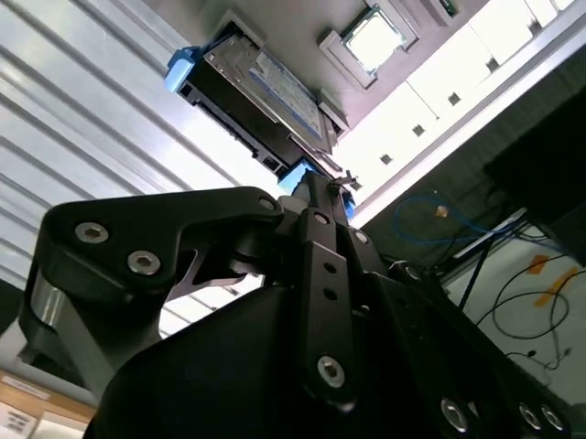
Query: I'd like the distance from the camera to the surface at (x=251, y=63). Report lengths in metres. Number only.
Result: 0.215
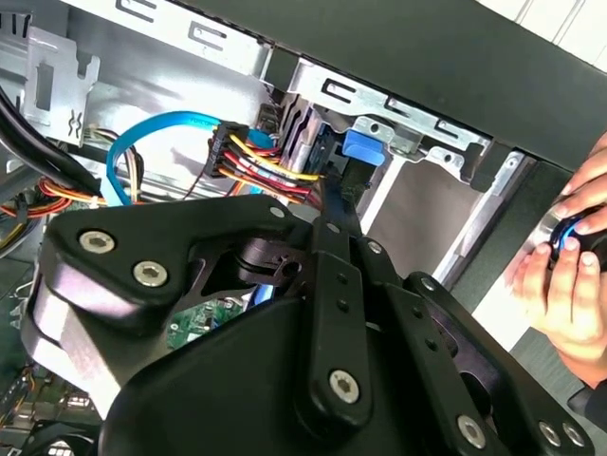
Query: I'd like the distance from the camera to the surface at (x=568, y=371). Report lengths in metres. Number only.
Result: 1.897
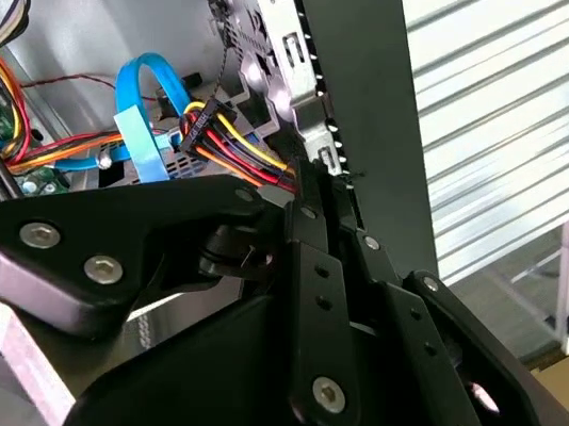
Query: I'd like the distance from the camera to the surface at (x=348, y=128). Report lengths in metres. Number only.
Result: 0.166
